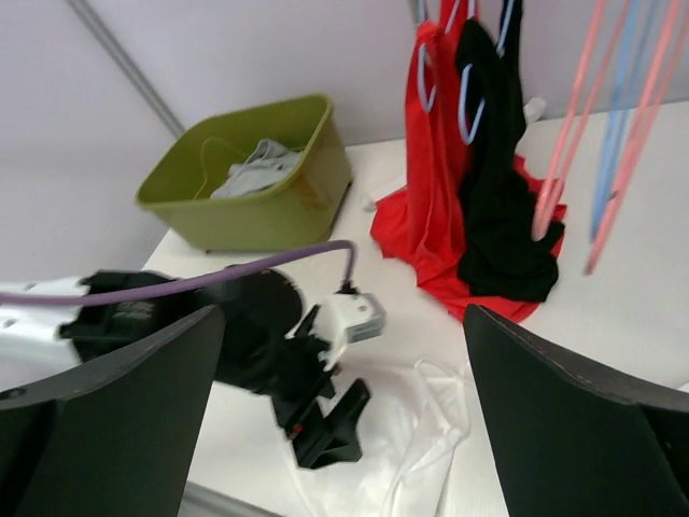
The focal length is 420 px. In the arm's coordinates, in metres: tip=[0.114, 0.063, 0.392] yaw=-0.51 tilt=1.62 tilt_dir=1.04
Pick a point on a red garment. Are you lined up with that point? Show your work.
Red garment: pixel (417, 228)
Where the gripper would land if it went straight down: below the picture
Gap right in the picture ≈ -0.008 m
Gap up in the picture ≈ 0.318 m
Picture right, in the arm's axes = (cos(yaw), sin(yaw)) = (cos(-0.51), sin(-0.51)) = (0.873, -0.488)
Picture up, in the arm's axes = (-sin(yaw), cos(yaw)) = (0.488, 0.873)
Move = gap right × picture right + gap up × picture up = -0.008 × (0.873, -0.488) + 0.318 × (0.488, 0.873) = (0.148, 0.282) m
New position = tip + move = (0.114, 0.063) + (0.148, 0.282) = (0.262, 0.345) m
Distance to move = √(0.148² + 0.282²) = 0.318 m
Lined up (within 0.02 m)? 0.318 ≥ 0.02, so no
